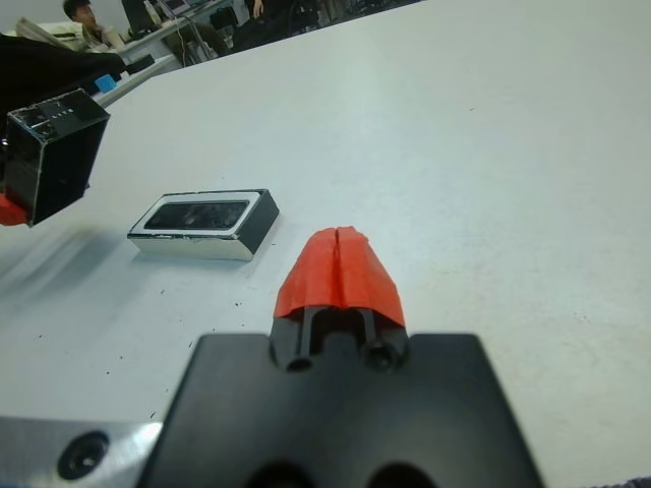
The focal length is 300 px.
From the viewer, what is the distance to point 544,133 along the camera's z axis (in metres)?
0.207

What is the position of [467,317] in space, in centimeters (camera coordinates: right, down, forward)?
(5.9, 2.4, 13.5)

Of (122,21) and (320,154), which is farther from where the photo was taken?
(122,21)

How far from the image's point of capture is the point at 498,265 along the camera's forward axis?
14.8 centimetres

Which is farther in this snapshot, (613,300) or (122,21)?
(122,21)

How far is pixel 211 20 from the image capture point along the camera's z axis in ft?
7.795

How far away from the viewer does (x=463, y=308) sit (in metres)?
0.138

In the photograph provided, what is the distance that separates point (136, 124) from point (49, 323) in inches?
16.30

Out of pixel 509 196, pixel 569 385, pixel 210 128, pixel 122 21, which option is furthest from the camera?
pixel 122 21

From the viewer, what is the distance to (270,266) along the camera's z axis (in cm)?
19.3

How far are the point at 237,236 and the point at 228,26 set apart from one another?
3.167 meters

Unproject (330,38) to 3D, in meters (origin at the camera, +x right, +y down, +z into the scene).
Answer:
(-0.009, -0.385, 0.516)

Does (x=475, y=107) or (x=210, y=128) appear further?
(x=210, y=128)

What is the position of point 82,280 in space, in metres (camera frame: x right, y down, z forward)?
(-0.203, 0.013, 0.242)

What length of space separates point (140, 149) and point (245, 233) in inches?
12.82

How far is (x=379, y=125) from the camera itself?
0.276m

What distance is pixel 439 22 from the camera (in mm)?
418

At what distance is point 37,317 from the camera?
22.7 centimetres

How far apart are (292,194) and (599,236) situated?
0.192 meters

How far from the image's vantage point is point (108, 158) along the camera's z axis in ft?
1.410

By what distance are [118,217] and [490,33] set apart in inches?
17.94

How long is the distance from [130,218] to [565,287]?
339mm

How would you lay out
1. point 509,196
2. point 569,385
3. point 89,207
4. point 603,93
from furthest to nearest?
point 89,207
point 603,93
point 509,196
point 569,385
